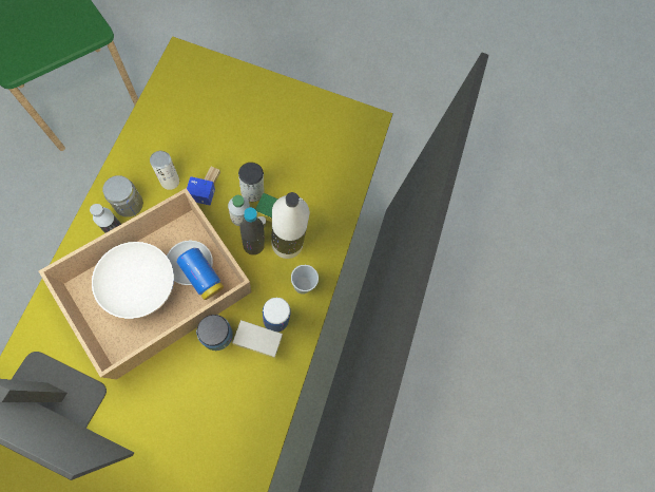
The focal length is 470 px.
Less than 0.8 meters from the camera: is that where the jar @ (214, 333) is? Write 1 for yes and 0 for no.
0
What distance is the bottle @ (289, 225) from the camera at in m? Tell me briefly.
The depth is 1.092 meters.
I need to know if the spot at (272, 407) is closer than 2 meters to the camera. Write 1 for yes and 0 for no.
1
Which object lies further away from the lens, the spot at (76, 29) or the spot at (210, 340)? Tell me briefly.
The spot at (76, 29), I'd say.
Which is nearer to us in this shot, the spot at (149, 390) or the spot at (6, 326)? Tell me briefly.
The spot at (149, 390), by the look of it.
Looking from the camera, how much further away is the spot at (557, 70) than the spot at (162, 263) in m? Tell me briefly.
I'd say 1.307 meters.
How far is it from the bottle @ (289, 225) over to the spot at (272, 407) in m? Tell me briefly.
Around 0.471 meters.
